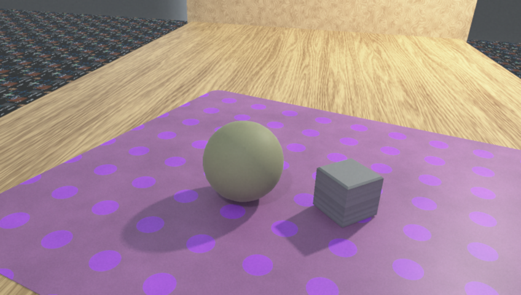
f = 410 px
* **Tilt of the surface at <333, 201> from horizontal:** 90 deg
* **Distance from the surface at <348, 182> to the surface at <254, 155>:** 6 centimetres
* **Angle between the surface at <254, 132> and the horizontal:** 23 deg
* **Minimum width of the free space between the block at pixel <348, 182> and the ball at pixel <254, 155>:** 2 centimetres
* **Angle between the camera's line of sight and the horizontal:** 26 deg
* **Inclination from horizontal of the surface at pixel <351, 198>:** 90 deg
